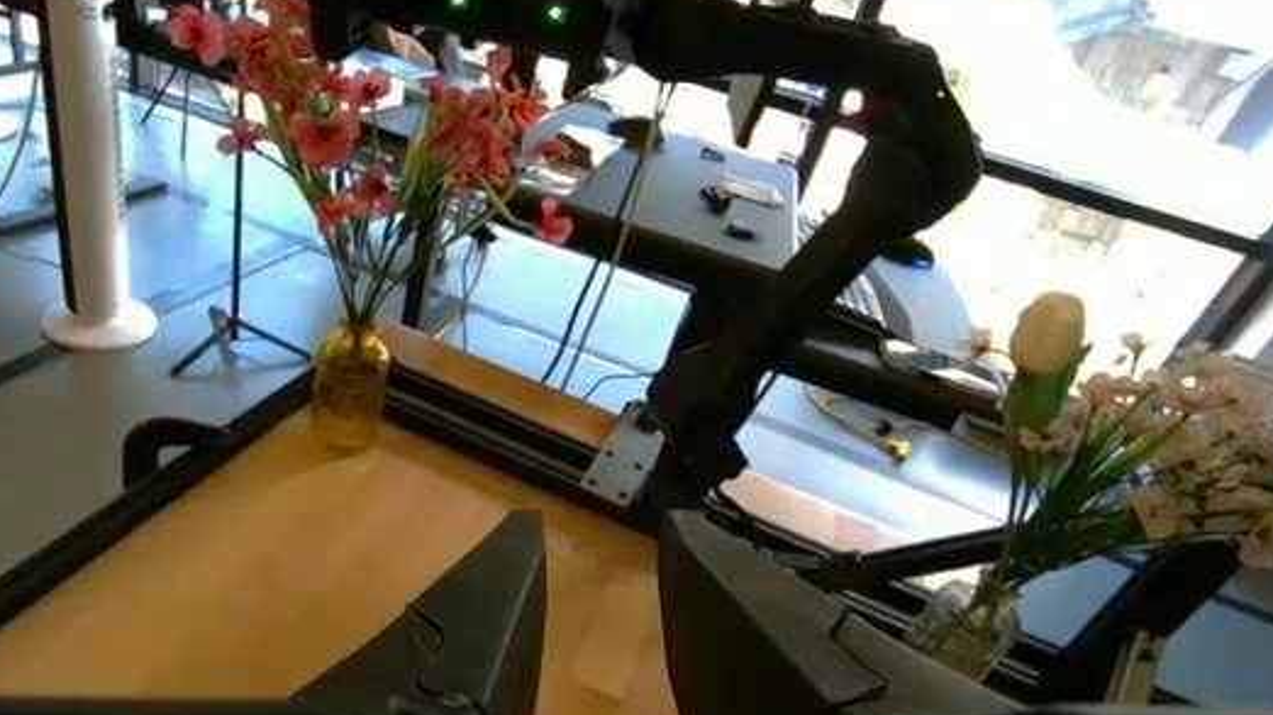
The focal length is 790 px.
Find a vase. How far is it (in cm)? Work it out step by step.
Pixel: (352, 377)
Opposite edges: (351, 323), (351, 450)
Apparent size = 450 - 323 = 127 px
Actual size: about 12.1 cm
Depth = focal length * actual size / apparent size = 790 * 12.1 / 127 = 75.3 cm
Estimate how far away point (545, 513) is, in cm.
72.3
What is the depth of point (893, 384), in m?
1.00
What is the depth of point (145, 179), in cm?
316.2
